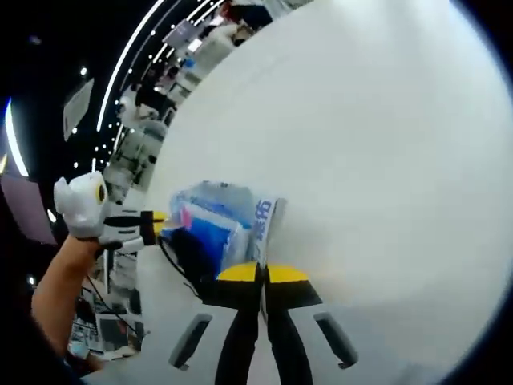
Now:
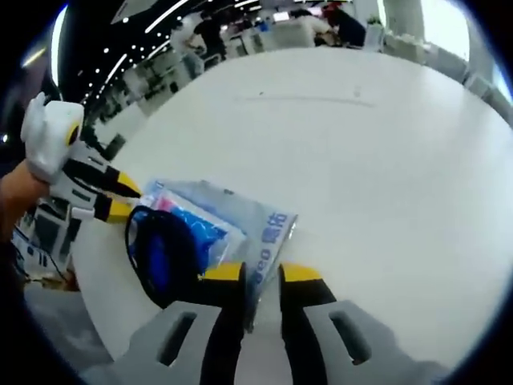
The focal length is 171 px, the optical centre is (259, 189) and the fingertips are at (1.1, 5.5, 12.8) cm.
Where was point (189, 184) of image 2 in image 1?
[198, 187]
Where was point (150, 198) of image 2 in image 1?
[175, 214]
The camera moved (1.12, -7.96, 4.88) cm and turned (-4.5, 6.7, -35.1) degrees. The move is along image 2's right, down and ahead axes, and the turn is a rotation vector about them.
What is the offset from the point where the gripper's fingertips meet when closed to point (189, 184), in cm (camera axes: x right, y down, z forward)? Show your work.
Same point in image 1: (198, 187)
Lens distortion: small
Without the rotation = (198, 187) rotated by (4.5, -6.7, 35.1) degrees = (192, 131)
Parallax in y = 131 − 184 = -53 px
Pixels from centre = 131 − 189 = -58 px
Depth = (focal length × move down − pixels from centre × move ahead) ÷ parallax = (171 × (-7.96) − (-58) × 4.88) ÷ (-53) = (-1361.16 − (-283.04)) ÷ (-53) = -1078.12 ÷ (-53) = 20.3 cm
Right of the camera ≈ -8.9 cm
Down from the camera ≈ -0.6 cm
Offset = (right, down, depth) − fingertips = (-8.9, -0.6, 20.3) − (1.1, 5.5, 12.8) = (-10.0, -6.1, 7.5) cm
Between the fingers? no
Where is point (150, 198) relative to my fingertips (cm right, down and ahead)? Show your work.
Same point in image 1: (175, 214)
Lens distortion: too large to triangulate
Depth ≈ 19.3 cm
Right of the camera ≈ -14.5 cm
Down from the camera ≈ 1.2 cm
Offset = (right, down, depth) − fingertips = (-14.5, 1.2, 19.3) − (1.1, 5.5, 12.8) = (-15.6, -4.3, 6.5) cm
Between the fingers? no
